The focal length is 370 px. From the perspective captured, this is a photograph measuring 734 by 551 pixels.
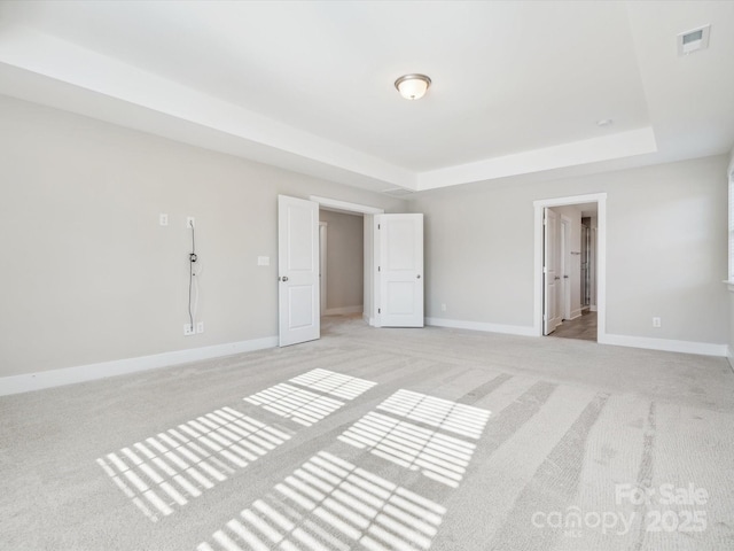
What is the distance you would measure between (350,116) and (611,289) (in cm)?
417

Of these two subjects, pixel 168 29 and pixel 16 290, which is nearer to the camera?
pixel 168 29

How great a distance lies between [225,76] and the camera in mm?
3203

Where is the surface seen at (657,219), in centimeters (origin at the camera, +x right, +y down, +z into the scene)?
(371, -71, 478)

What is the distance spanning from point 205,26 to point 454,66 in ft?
6.12

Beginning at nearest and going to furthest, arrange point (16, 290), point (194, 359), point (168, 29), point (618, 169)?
point (168, 29) → point (16, 290) → point (194, 359) → point (618, 169)

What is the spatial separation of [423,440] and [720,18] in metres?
2.87

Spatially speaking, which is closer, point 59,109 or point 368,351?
point 59,109

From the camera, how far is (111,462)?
6.61 feet

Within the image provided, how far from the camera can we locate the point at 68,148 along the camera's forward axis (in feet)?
10.8

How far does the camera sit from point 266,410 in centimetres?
273

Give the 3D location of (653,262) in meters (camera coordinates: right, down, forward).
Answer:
(3.69, -0.17, 4.82)

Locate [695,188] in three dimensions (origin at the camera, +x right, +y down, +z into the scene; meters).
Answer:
(3.99, -1.05, 4.54)

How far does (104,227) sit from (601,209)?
5.98 m

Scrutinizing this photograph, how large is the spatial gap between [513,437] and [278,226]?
12.4 ft

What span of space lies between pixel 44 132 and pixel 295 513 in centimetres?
366

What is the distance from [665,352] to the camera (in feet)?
15.0

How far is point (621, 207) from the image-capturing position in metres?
5.04

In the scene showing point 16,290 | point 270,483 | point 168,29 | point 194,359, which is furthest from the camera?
point 194,359

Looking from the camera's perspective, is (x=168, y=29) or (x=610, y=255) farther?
(x=610, y=255)

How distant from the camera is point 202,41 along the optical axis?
272cm

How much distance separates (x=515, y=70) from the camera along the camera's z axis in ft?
10.1

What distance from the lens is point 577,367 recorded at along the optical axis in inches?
153
